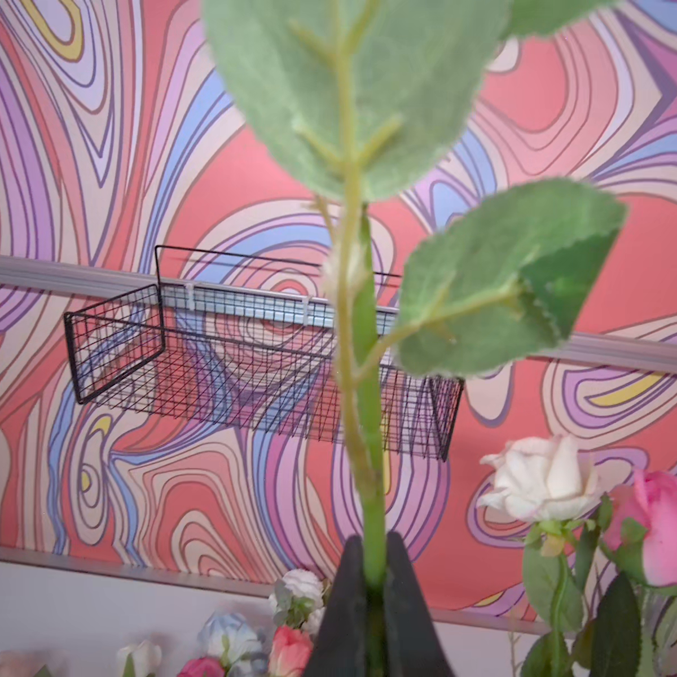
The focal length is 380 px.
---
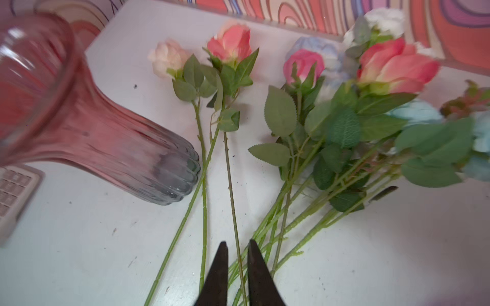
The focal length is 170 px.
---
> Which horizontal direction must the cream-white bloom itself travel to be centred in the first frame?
left
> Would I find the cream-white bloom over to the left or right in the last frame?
left
